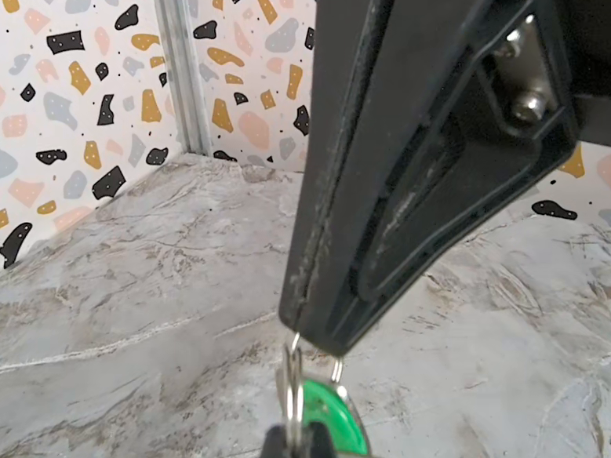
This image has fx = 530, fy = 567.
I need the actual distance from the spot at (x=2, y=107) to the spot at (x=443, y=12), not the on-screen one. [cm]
63.1
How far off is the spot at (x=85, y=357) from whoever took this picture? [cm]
47.4
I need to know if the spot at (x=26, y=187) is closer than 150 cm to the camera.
Yes.
